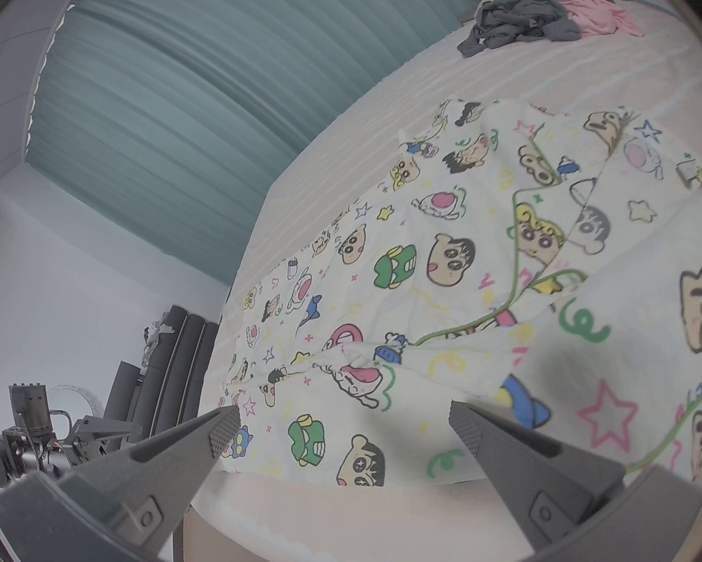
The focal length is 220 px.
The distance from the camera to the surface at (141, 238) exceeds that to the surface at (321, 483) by 148 centimetres.
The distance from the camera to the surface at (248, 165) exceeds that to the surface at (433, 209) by 121 centimetres.
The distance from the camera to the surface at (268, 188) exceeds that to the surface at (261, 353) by 128 centimetres.
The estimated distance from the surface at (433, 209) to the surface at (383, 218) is 7 centimetres.
